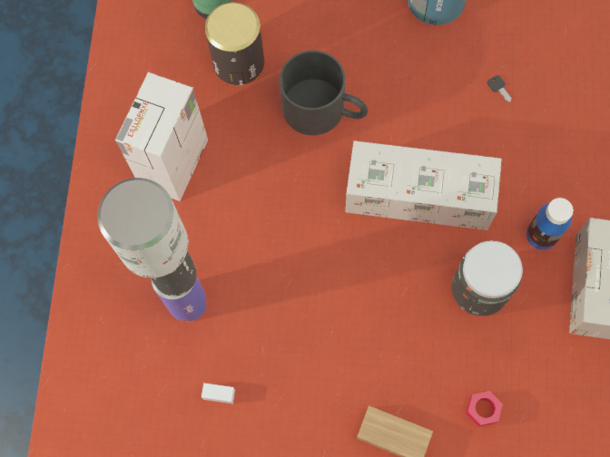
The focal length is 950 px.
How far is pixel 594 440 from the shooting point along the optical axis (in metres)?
1.20

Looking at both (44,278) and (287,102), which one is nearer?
(287,102)

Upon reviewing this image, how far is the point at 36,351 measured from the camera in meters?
1.91

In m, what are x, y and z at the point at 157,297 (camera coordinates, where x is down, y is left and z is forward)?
(0.093, 0.197, 1.269)

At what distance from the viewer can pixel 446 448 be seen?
3.946 ft

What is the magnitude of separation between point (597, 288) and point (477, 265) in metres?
0.15

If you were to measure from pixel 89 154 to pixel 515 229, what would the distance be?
59.7 centimetres

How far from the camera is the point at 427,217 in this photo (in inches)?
50.07

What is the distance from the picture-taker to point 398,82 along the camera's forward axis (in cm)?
135.9

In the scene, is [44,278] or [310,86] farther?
[44,278]

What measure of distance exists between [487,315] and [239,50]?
18.72 inches

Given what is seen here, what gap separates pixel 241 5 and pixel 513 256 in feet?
1.60

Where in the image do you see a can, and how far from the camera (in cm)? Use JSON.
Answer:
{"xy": [235, 43], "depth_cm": 126.0}

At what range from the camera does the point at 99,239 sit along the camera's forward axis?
51.01 inches

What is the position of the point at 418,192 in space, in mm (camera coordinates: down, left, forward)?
(-46, -146, 1227)

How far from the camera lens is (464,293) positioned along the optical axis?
119.6cm

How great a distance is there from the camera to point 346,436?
47.60 inches
